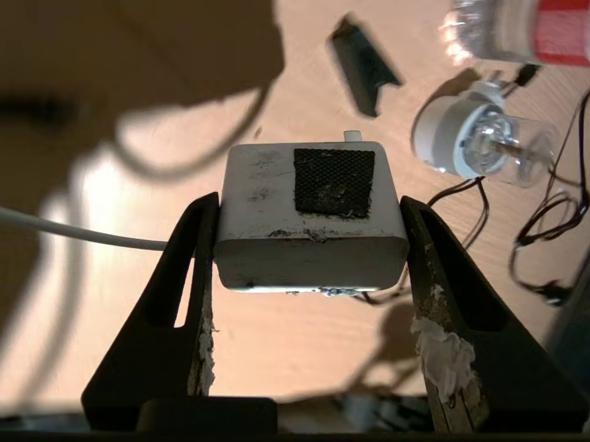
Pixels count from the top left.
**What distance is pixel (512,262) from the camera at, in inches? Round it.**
21 in.

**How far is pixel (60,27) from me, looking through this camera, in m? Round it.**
0.20 m.

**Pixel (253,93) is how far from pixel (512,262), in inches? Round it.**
18 in.

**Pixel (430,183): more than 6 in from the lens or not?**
Yes.

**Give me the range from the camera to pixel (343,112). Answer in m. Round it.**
0.29 m.

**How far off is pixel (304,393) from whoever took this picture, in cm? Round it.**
41 cm.

